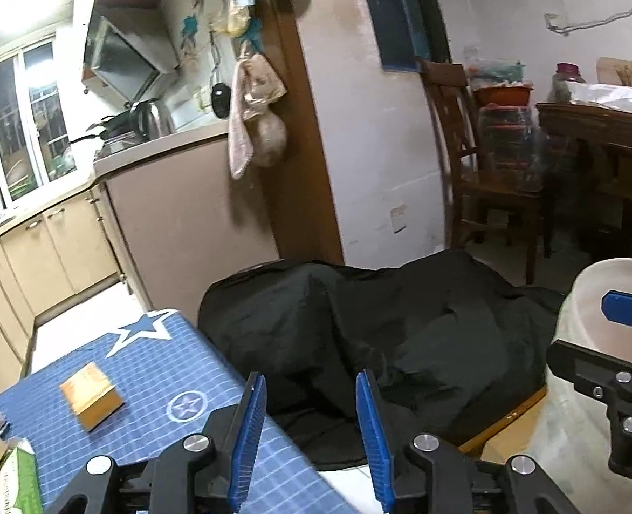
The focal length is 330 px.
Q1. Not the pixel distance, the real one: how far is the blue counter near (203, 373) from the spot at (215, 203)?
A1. 81.3 cm

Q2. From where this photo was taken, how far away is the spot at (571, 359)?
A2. 10.7 cm

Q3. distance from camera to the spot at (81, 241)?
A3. 191.6 cm

